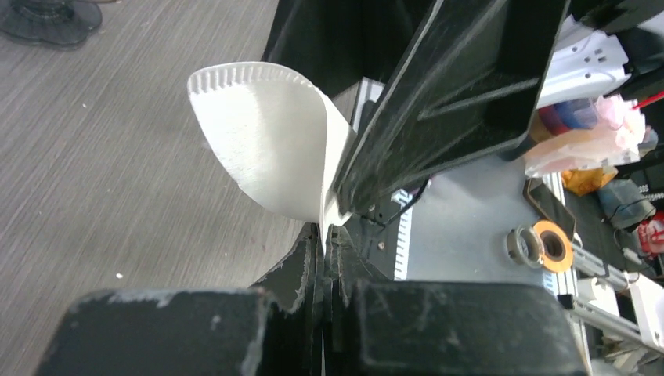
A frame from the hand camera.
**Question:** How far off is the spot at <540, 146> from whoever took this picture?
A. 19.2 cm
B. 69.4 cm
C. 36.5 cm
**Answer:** B

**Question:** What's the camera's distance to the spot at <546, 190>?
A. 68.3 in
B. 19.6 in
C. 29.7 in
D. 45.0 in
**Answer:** C

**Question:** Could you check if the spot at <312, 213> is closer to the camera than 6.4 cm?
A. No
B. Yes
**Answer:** A

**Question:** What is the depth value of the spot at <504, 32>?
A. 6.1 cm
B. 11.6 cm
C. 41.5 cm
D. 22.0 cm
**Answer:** B

